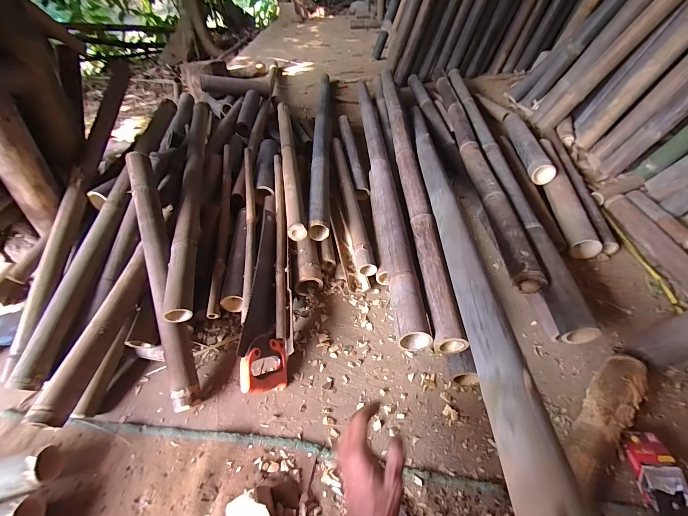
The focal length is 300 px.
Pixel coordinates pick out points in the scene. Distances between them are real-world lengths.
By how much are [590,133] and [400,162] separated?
0.806 meters

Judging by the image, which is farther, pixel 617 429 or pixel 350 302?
pixel 350 302

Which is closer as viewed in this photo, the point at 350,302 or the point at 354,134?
the point at 350,302

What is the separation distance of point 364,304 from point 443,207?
317 millimetres

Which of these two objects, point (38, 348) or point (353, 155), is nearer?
point (38, 348)

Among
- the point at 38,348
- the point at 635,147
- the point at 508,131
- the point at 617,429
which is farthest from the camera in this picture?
the point at 508,131

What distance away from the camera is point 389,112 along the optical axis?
1.343 m

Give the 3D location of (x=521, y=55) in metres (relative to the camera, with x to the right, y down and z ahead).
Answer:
(1.039, -1.179, 1.754)

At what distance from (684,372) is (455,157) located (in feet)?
2.917

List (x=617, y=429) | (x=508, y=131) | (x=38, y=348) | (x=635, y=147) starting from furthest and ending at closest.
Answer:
1. (x=508, y=131)
2. (x=635, y=147)
3. (x=38, y=348)
4. (x=617, y=429)

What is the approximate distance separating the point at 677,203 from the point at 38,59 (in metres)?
1.706

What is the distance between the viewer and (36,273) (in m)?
0.734

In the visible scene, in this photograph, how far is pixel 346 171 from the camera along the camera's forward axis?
43.75 inches

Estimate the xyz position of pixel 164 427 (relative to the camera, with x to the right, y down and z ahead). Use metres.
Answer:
(-0.373, 0.352, 0.621)

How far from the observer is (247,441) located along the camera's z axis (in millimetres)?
587

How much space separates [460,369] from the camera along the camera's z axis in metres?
0.616

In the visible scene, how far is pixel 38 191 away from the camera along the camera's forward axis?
28.83 inches

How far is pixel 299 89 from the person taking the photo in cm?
189.3

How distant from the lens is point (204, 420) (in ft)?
2.064

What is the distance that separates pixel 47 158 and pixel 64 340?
0.450 metres

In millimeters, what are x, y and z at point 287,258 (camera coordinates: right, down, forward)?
(-153, 3, 809)

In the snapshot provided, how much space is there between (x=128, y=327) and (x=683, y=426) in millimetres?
1138

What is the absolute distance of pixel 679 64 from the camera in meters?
0.936
